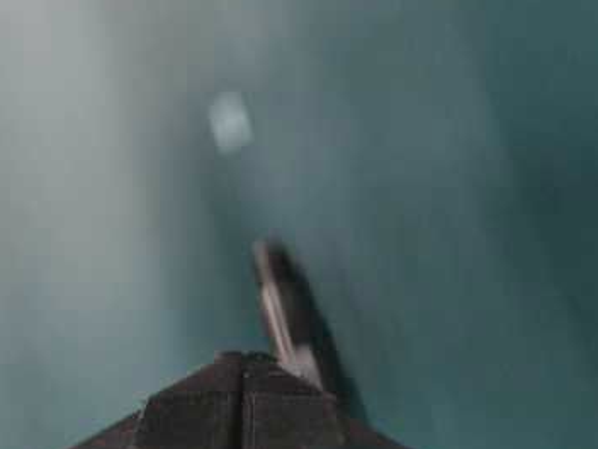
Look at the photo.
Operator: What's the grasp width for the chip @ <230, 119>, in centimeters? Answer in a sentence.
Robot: The chip @ <230, 119> is roughly 1.4 cm across.
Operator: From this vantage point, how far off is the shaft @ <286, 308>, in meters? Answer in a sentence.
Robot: Along the camera's viewing axis, the shaft @ <286, 308> is 0.325 m out.
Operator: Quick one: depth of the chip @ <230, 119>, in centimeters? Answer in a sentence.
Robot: In camera coordinates, the chip @ <230, 119> has a depth of 35.4 cm.
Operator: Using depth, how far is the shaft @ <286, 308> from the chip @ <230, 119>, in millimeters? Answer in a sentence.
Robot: Between the shaft @ <286, 308> and the chip @ <230, 119>, the distance is 70 mm.
